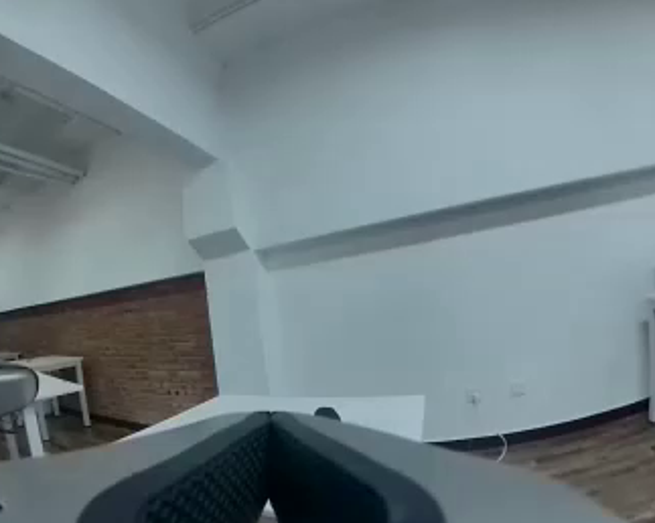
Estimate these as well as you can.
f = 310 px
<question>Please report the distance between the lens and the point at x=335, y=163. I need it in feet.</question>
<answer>5.4 feet</answer>
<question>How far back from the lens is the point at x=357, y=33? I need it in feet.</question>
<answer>5.4 feet</answer>
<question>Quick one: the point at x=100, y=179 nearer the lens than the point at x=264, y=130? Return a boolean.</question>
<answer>false</answer>
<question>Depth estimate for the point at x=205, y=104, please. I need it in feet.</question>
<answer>5.3 feet</answer>
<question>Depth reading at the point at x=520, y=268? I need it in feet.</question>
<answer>5.1 feet</answer>
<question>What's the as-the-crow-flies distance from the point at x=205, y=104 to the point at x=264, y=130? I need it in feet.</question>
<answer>1.3 feet</answer>
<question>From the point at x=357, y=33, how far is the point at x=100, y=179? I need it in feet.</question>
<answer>7.8 feet</answer>
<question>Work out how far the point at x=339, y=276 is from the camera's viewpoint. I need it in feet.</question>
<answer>5.8 feet</answer>
